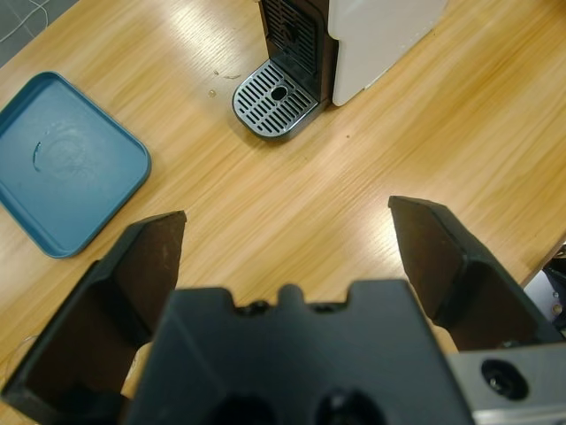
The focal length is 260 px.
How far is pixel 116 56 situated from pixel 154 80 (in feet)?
0.24

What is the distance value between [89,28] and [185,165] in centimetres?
27.1

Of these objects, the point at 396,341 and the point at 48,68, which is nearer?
the point at 396,341

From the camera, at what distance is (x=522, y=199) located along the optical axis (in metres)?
0.28

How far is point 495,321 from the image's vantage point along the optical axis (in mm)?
68

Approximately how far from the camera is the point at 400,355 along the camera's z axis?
1.74 inches

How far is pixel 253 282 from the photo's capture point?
28.9 centimetres

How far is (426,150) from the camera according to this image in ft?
0.98

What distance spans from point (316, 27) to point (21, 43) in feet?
6.69

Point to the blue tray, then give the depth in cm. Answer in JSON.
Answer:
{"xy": [63, 169], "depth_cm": 32.9}

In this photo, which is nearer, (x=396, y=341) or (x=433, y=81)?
(x=396, y=341)

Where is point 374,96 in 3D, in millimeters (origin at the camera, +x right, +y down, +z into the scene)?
(103, -160, 316)

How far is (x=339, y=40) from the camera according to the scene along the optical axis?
0.22m

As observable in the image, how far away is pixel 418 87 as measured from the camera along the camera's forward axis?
0.31 metres

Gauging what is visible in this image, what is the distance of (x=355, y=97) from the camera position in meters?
0.32

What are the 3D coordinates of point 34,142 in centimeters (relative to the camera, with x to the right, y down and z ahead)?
(-33.7, -11.4, 33.8)

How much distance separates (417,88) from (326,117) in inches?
4.49

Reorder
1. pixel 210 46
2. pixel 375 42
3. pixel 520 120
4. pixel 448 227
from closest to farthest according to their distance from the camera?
1. pixel 448 227
2. pixel 375 42
3. pixel 520 120
4. pixel 210 46

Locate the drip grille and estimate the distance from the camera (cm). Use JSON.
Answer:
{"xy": [277, 98], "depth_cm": 30.0}
